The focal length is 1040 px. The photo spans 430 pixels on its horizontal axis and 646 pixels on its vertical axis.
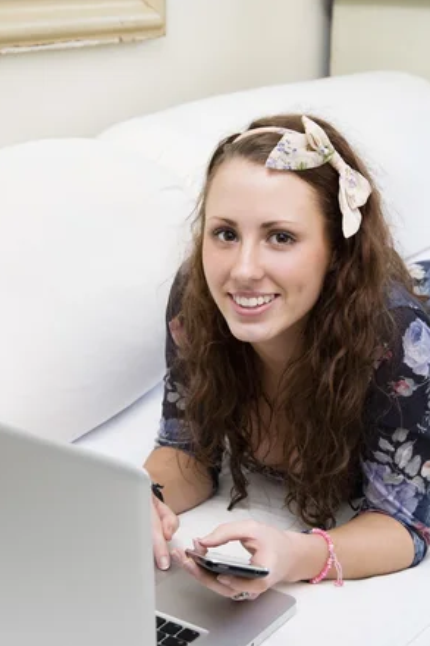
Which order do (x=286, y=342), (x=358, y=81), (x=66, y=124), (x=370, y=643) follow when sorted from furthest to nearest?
(x=358, y=81), (x=66, y=124), (x=286, y=342), (x=370, y=643)

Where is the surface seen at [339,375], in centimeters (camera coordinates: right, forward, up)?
(14, 119, -6)

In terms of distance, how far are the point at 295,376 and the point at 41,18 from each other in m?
0.83

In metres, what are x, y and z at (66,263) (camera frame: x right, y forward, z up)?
(-0.20, 1.38, 0.08)

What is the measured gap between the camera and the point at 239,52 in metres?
2.27

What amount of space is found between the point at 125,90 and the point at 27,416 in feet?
2.92

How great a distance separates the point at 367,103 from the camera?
211 cm

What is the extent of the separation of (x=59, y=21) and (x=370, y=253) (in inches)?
32.5

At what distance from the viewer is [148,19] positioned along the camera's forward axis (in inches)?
76.4

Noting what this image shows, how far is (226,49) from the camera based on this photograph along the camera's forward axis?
7.31 feet

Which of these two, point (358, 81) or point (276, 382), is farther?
point (358, 81)

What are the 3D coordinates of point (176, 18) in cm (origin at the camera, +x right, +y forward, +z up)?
(-8, 206, 61)

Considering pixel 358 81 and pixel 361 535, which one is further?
pixel 358 81

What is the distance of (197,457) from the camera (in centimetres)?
133

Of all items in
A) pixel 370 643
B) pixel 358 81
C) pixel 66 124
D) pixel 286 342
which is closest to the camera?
pixel 370 643

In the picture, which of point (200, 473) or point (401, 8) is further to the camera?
point (401, 8)

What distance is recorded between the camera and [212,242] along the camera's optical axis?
116 cm

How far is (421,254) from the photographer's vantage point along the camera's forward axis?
218cm

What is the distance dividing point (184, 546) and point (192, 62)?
1.22 metres

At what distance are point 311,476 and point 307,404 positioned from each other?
86mm

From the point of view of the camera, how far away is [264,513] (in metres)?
1.31

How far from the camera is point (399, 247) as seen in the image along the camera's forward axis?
1.90 meters

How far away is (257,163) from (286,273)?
131mm
